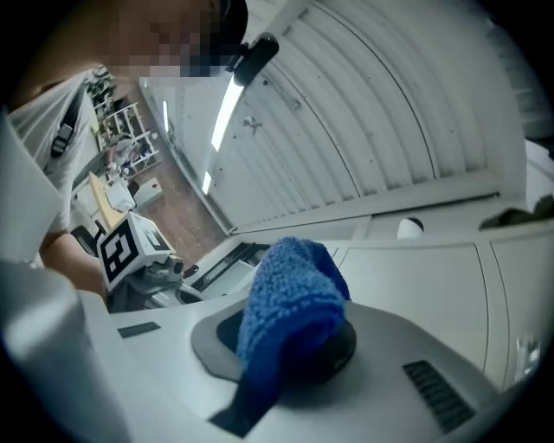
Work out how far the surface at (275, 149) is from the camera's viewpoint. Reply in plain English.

The surface at (275, 149) lies at roughly 5.2 ft from the camera.

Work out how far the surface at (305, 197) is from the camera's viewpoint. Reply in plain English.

The surface at (305, 197) lies at roughly 5.7 ft from the camera.

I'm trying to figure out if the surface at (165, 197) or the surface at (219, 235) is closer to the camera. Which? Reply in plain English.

Out of the surface at (165, 197) and the surface at (219, 235), closest to the camera is the surface at (165, 197).

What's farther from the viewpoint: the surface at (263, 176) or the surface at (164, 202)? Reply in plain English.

Out of the surface at (263, 176) and the surface at (164, 202), the one further from the camera is the surface at (164, 202).

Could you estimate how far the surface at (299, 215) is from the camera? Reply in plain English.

The depth of the surface at (299, 215) is 6.1 ft.

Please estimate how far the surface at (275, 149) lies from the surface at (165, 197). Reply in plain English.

distance from the surface at (275, 149) to the surface at (165, 197) is roughly 13.4 ft

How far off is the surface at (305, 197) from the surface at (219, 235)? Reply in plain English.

The surface at (219, 235) and the surface at (305, 197) sit about 13.3 ft from each other.

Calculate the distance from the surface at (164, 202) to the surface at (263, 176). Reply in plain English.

distance from the surface at (164, 202) to the surface at (263, 176) is roughly 12.1 ft

